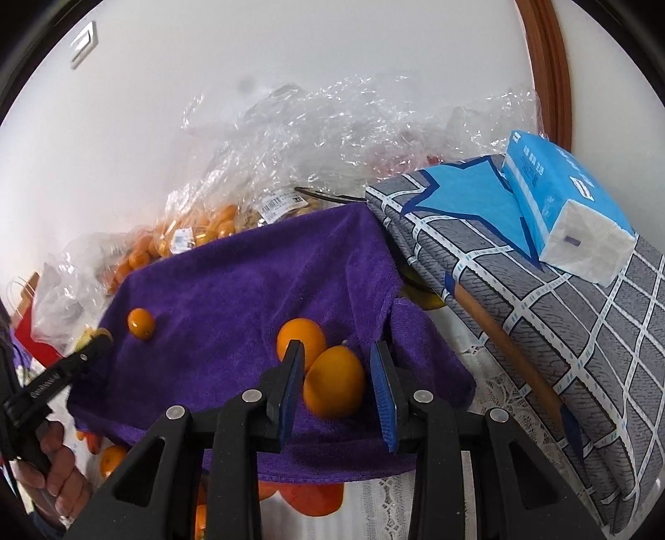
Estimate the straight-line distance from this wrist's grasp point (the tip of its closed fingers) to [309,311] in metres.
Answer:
0.064

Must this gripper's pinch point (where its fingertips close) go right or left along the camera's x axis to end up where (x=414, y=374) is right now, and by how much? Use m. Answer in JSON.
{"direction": "right", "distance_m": 0.034}

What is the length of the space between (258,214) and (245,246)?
0.055m

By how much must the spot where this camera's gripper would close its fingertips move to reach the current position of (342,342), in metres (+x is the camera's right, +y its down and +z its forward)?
(0.002, 0.002, 0.032)

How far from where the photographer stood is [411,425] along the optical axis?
0.068 meters

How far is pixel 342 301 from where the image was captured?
188 mm

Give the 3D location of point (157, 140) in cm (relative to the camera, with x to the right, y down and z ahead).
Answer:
(-30.1, -23.8, 30.1)

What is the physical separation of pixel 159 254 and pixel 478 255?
1.462 feet

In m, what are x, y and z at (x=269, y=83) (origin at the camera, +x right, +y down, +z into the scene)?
(-0.097, -0.287, 0.276)

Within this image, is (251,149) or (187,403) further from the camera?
(251,149)

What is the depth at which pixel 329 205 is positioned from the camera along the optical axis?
266 millimetres

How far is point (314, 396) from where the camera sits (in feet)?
0.381

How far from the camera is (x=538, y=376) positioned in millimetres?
91

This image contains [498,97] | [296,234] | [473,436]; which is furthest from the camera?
[498,97]

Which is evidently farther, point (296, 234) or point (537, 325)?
point (296, 234)

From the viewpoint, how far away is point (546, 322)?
90 mm

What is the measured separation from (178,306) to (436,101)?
0.442 meters

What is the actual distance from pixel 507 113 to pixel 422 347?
0.405 metres

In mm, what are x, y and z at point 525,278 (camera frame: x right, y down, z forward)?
(106, -2, 115)

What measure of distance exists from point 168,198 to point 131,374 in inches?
11.61

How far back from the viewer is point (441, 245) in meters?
0.144

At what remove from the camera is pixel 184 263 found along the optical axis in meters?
0.256

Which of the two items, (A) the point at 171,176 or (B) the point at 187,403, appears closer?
(B) the point at 187,403

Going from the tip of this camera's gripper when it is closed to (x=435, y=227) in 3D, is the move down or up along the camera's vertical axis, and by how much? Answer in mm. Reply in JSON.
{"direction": "up", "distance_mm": 72}

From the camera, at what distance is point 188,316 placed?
8.71 inches

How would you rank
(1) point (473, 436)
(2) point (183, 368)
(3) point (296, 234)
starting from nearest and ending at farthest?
(1) point (473, 436), (2) point (183, 368), (3) point (296, 234)

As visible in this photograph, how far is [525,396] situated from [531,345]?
0.123 ft
